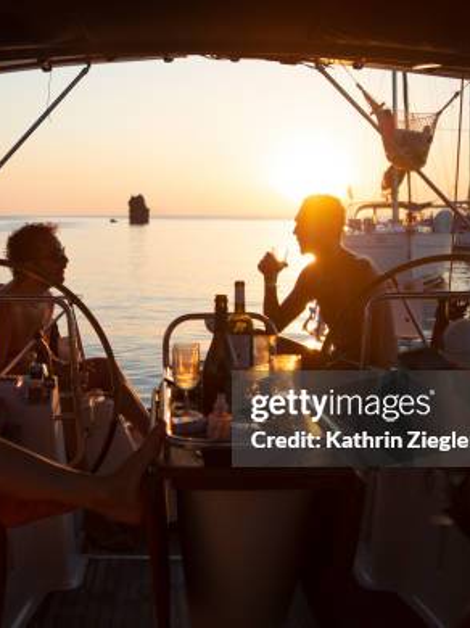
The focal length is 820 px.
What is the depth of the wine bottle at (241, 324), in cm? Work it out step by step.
Endpoints: (239, 280), (243, 368)
Actual span ≈ 23.8 cm
Apparent span = √((243 − 239)² + (368 − 280)²) = 88 px
Distance = focal length × actual span / apparent span = 820 × 23.8 / 88 = 221.8 cm
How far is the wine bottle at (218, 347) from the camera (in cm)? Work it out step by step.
Endpoints: (218, 294), (211, 413)
Actual span ≈ 31.5 cm
Apparent span = √((218 − 211)² + (413 − 294)²) = 119 px
Distance = focal length × actual span / apparent span = 820 × 31.5 / 119 = 217.1 cm
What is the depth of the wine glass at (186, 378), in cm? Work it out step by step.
Endpoints: (186, 342), (186, 406)
Actual span ≈ 17.1 cm
Apparent span = 406 − 342 = 64 px
Distance = focal length × actual span / apparent span = 820 × 17.1 / 64 = 219.1 cm
